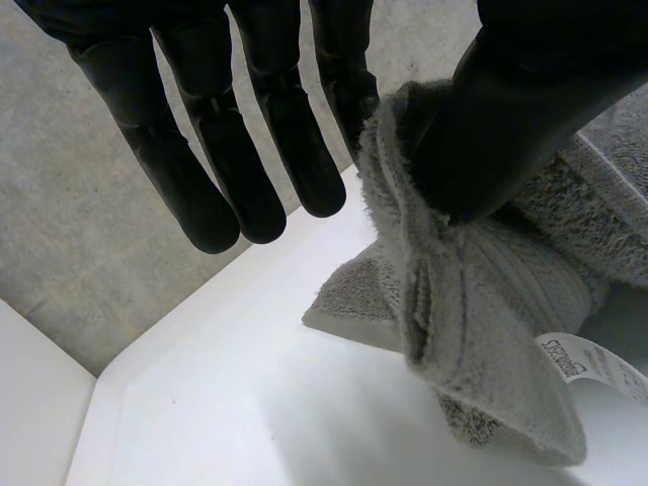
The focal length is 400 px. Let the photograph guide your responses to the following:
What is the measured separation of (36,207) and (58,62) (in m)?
0.21

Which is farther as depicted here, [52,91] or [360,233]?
[52,91]

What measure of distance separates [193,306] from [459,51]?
2.295 ft

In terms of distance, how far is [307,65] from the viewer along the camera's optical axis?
683mm

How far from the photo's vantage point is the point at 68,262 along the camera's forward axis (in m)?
0.60

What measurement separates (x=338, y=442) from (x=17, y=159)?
59.2cm

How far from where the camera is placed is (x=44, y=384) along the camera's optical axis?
50.2 centimetres

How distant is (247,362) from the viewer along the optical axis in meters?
0.37

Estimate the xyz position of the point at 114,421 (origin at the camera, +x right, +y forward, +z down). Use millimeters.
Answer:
(-236, 442, 197)

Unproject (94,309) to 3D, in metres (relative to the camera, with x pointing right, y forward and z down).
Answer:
(-0.363, 0.621, 0.099)

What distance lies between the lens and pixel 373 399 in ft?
0.80

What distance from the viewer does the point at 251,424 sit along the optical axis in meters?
0.29

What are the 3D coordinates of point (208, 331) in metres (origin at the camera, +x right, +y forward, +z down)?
(-0.143, 0.486, 0.104)

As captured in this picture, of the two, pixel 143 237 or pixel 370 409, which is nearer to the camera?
pixel 370 409

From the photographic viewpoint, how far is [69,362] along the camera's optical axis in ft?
1.93

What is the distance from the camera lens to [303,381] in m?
0.30

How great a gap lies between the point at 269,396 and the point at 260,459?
54 mm

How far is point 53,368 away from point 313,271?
1.310 ft

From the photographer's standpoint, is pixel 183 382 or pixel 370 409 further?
pixel 183 382

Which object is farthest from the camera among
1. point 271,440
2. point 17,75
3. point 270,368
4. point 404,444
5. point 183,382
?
point 17,75

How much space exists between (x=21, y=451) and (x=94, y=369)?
239mm

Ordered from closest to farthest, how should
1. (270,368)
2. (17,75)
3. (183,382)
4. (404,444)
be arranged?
1. (404,444)
2. (270,368)
3. (183,382)
4. (17,75)

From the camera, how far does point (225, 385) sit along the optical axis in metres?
0.36
